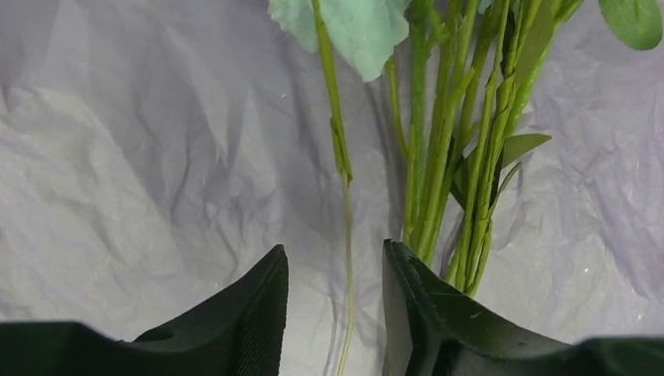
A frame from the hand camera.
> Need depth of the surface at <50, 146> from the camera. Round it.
About 15 centimetres from the camera.
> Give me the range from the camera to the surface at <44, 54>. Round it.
Somewhere near 14 centimetres.
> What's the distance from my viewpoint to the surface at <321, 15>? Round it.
Roughly 13 centimetres.
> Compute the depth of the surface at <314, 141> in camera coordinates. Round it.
16 centimetres from the camera.
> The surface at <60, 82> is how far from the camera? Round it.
About 14 centimetres.
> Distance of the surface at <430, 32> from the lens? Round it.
Maybe 14 centimetres.
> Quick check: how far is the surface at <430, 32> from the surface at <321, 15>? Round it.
Around 4 centimetres, point to point.
